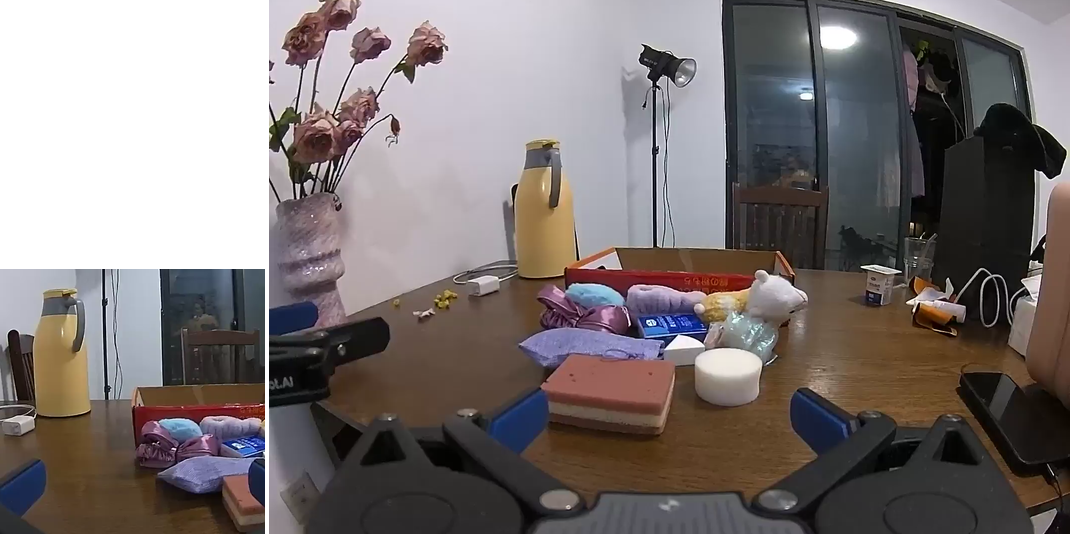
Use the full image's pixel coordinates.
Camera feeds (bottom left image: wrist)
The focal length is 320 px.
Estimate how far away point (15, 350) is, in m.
1.017
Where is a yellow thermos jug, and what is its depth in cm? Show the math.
Pixel: (60, 359)
Opposite edges: (32, 354), (86, 351)
Size in the image = √((86 − 32)² + (354 − 351)²) = 54 px
Physical size ≈ 13.4 cm
Depth = focal length × physical size ÷ size in the image = 320 × 13.4 ÷ 54 = 79.4 cm
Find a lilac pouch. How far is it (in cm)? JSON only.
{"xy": [196, 474], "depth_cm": 34.0}
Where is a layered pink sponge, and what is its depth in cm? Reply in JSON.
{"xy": [241, 502], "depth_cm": 27.5}
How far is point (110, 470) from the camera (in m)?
0.442
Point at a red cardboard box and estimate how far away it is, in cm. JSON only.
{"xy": [213, 412], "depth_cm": 52.8}
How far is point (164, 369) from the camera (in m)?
2.329
